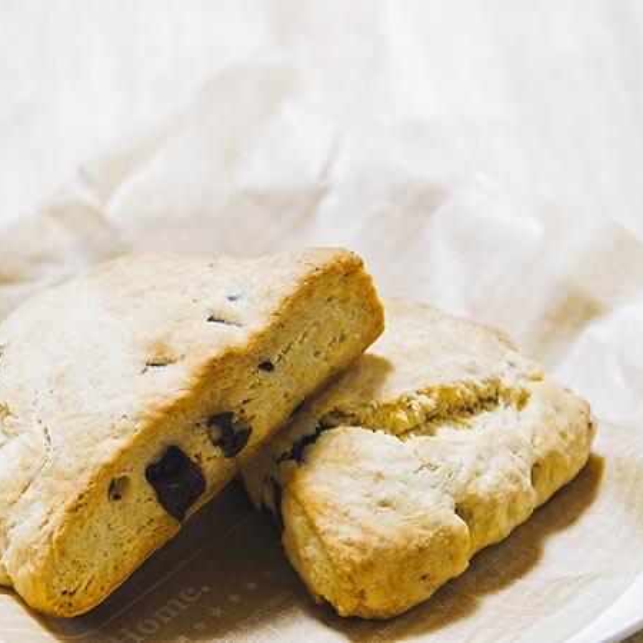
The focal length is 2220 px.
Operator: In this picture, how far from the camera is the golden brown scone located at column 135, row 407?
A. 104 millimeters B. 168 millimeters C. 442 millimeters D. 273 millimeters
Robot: C. 442 millimeters
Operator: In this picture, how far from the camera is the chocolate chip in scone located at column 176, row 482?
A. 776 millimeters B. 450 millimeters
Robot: B. 450 millimeters
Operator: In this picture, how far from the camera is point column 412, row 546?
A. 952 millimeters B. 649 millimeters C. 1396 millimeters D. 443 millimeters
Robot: D. 443 millimeters
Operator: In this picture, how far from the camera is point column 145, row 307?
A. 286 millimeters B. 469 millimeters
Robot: B. 469 millimeters
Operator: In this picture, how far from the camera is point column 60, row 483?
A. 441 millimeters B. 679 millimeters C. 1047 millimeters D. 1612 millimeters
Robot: A. 441 millimeters
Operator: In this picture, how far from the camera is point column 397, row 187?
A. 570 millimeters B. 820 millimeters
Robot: A. 570 millimeters
